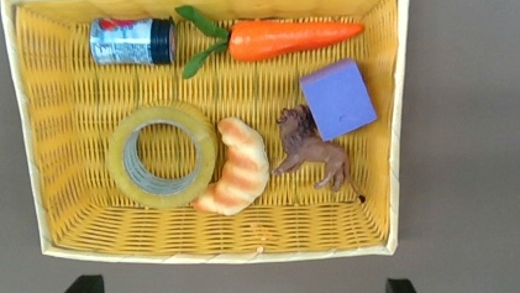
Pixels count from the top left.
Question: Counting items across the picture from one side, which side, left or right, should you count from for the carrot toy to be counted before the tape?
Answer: right

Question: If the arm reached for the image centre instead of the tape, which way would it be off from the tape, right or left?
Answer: right

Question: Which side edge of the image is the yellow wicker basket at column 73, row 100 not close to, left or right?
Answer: right

